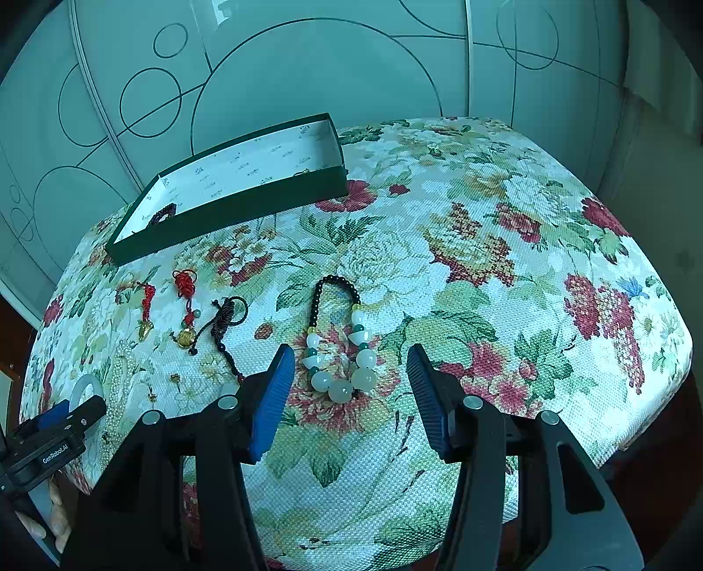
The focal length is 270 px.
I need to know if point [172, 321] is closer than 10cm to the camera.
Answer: No
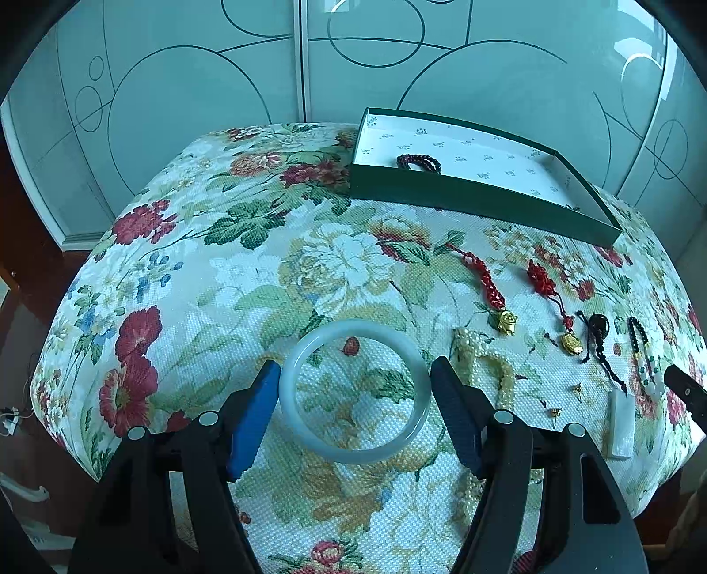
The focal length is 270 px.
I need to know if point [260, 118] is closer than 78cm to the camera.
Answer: Yes
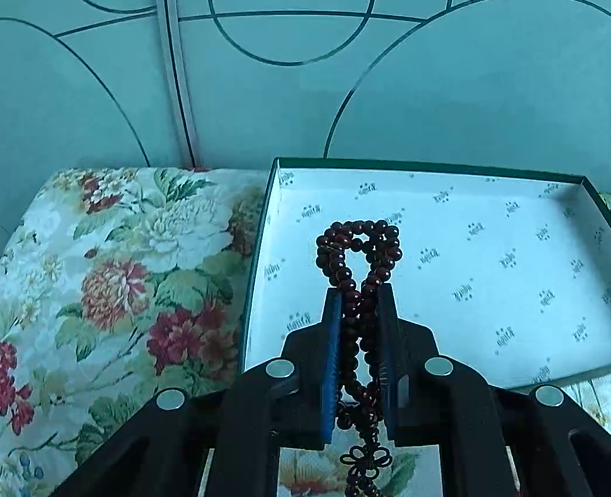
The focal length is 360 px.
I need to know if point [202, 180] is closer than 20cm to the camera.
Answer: No
